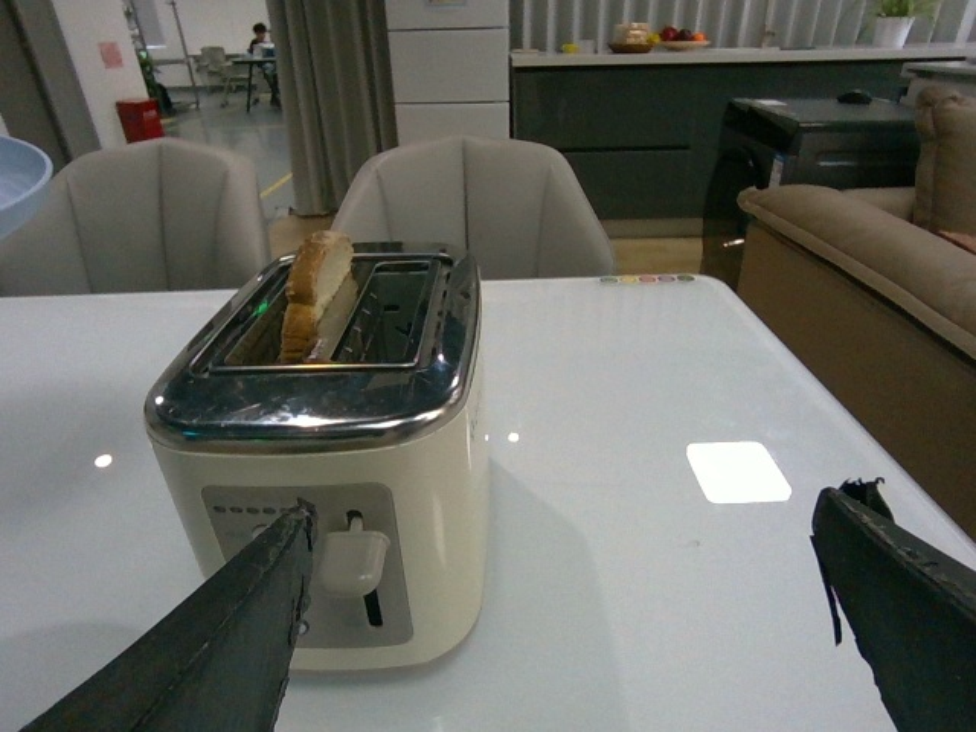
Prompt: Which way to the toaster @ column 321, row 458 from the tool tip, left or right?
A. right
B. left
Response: B

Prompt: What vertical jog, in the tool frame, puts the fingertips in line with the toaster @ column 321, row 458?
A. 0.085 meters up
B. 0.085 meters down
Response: B

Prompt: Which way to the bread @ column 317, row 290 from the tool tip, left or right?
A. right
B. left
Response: B

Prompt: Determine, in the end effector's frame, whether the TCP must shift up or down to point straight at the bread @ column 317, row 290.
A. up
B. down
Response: B

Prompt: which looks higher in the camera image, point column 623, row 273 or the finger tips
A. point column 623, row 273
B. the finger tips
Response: A

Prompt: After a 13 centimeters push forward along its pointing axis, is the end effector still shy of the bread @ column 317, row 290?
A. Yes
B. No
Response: A

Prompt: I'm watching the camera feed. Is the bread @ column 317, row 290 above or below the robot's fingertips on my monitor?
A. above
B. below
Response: A

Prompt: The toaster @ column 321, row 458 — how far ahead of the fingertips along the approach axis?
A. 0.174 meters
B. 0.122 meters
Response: B

